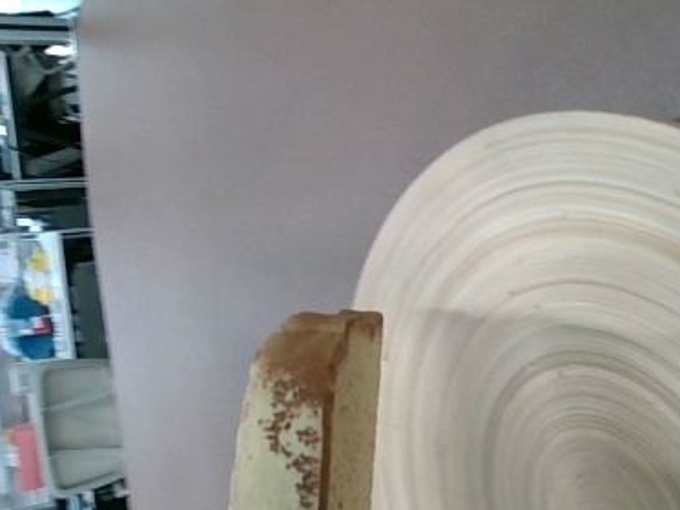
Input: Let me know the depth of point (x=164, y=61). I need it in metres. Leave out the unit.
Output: 0.803
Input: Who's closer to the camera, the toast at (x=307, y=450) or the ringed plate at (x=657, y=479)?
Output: toast
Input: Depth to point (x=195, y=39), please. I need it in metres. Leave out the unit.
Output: 0.691
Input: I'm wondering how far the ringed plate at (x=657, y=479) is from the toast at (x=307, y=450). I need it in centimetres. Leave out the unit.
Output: 14.3
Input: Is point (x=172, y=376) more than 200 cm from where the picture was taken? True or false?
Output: False
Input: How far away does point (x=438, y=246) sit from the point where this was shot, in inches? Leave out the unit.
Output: 11.8
